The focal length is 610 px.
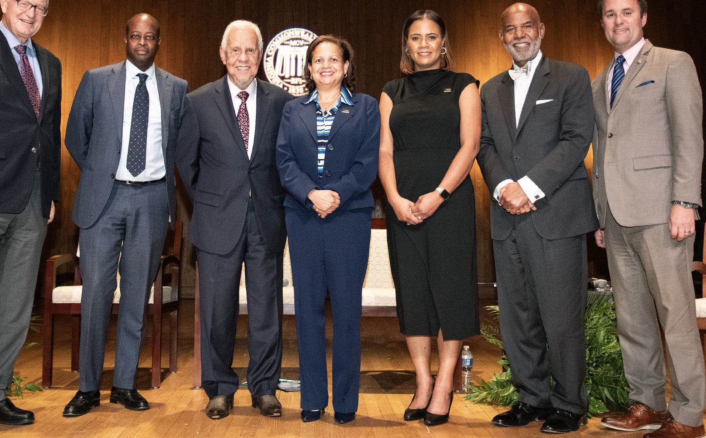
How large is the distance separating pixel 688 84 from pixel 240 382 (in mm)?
2678

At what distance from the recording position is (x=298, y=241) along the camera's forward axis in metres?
2.68

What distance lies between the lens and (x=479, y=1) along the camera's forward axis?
7684mm

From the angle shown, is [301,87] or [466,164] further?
[301,87]

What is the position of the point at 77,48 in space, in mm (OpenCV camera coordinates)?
(-3393, -2099, 7354)

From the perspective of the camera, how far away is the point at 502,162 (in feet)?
9.17

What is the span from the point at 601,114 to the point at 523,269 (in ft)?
2.57

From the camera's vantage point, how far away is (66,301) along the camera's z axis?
11.4 ft

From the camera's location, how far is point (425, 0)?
767 centimetres

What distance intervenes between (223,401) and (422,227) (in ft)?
3.92

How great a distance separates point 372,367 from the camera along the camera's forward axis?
4003 mm

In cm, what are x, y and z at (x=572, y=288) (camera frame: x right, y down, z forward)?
(92, 29, 265)

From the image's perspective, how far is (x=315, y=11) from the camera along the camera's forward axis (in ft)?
24.8

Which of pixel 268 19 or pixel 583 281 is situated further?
pixel 268 19

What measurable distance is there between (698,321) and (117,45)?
6.83 m

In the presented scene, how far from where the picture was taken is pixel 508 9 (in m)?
2.69

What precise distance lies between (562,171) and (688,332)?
0.80 metres

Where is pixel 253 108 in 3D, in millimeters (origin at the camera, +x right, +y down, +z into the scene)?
(-478, -532, 2925)

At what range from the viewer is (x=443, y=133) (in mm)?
2703

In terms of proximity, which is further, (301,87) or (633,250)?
(301,87)

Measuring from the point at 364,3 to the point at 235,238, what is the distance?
560 cm
